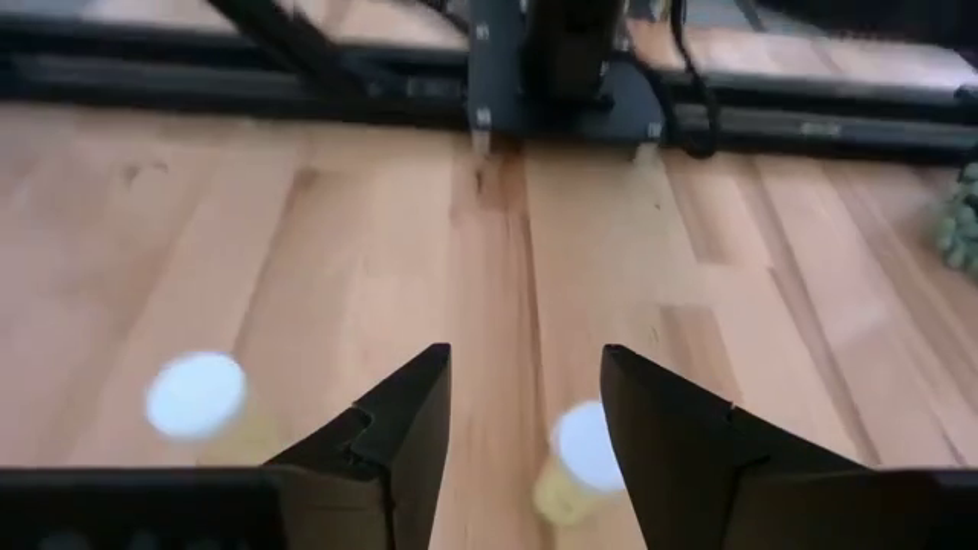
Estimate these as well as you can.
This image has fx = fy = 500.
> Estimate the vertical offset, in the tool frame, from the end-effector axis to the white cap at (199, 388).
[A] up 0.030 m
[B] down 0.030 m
[B] down 0.030 m
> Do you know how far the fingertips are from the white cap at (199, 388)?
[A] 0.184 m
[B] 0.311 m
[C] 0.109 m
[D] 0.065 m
[C] 0.109 m
